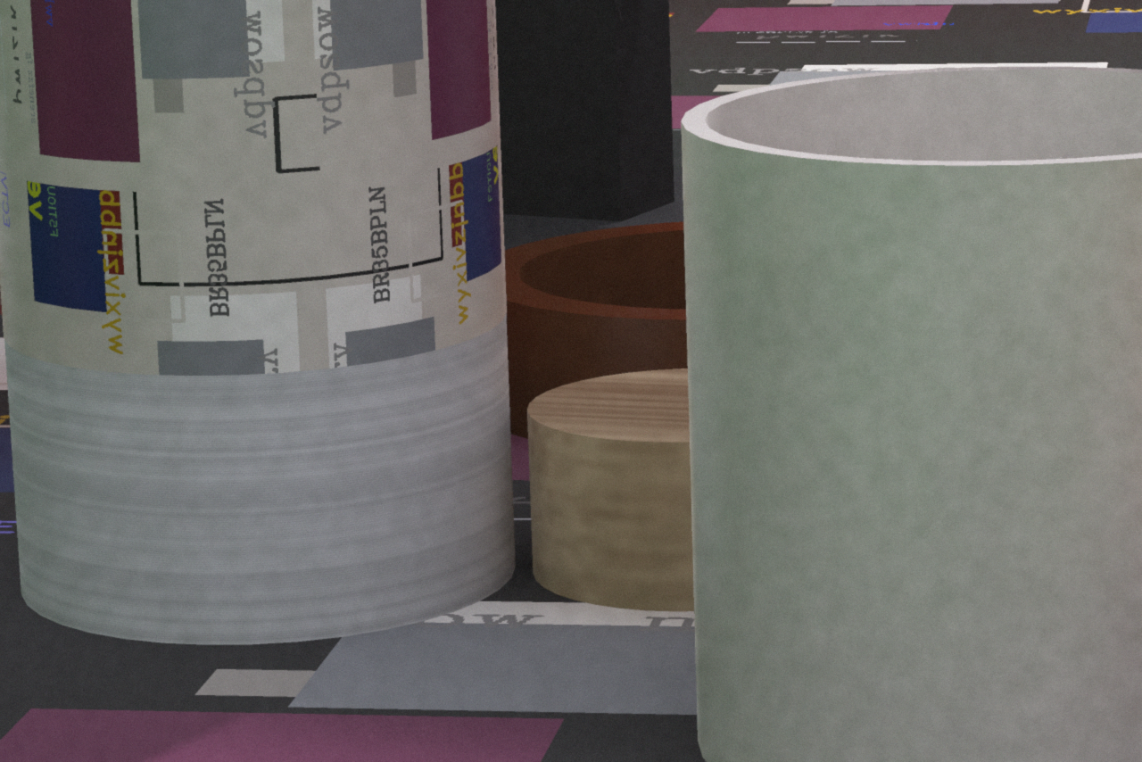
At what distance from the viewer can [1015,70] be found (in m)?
0.533

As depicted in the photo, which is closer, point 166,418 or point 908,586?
point 908,586

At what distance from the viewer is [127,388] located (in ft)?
1.849

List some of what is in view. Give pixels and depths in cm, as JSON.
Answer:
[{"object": "mug", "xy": [917, 416], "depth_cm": 46.8}]

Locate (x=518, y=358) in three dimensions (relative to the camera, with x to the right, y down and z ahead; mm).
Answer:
(-9, -4, 685)

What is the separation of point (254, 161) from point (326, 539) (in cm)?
5.6

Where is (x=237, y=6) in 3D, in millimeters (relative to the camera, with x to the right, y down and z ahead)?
(-47, -52, 548)

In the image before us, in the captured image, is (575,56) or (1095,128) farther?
(575,56)

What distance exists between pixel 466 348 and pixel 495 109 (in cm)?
3.7

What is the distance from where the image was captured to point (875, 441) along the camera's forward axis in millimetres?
471

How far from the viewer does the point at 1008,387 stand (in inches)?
18.31

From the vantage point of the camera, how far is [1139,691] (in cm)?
47.5

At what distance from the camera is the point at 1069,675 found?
0.473 m

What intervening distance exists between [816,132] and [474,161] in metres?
0.066

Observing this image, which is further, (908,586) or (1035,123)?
(1035,123)

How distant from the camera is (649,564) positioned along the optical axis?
1.892 feet

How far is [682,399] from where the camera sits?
0.599 meters

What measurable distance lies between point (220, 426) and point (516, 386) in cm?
13.2
